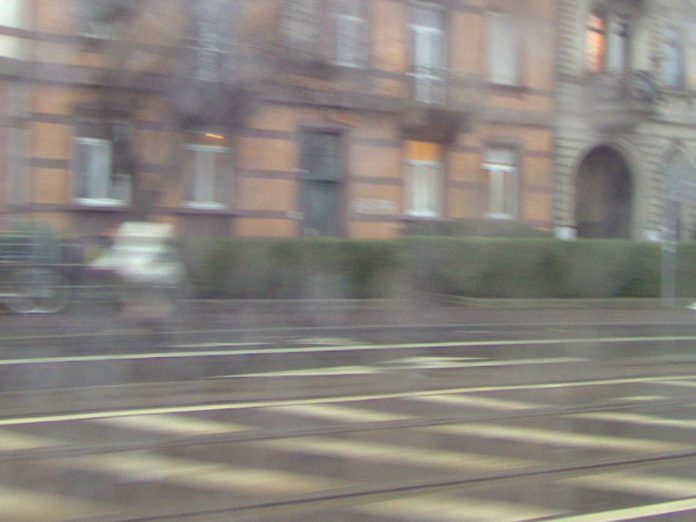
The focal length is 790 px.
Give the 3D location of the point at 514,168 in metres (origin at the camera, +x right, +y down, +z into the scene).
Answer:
(4.73, -2.58, 23.28)

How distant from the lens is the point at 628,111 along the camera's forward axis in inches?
937

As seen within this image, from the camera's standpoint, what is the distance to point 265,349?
14.1m

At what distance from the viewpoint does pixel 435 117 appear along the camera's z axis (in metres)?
22.0

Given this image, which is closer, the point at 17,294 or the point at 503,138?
the point at 17,294

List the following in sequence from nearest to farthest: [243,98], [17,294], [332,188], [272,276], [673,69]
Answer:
[17,294], [272,276], [243,98], [332,188], [673,69]

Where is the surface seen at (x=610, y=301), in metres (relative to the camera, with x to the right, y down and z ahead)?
(5.20, 0.76, 16.54)

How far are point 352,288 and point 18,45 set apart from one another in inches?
352

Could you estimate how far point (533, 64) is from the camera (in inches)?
919

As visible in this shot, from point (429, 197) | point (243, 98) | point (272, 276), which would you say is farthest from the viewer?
point (429, 197)

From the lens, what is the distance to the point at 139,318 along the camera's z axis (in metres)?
10.1

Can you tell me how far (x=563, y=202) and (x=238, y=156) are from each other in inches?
399

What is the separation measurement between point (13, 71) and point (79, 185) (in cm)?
276

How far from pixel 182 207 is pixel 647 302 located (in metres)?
10.5

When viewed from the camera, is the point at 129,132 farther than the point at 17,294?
Yes

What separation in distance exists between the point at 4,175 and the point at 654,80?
19.4m

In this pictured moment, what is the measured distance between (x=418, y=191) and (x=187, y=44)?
955cm

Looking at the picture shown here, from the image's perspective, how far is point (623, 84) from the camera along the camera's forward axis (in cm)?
2340

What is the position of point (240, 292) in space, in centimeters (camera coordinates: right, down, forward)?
(-192, 54, 1403)

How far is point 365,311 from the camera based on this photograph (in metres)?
12.7

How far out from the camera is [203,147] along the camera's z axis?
62.4 ft

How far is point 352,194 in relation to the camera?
2078 cm

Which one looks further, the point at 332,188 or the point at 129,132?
the point at 332,188
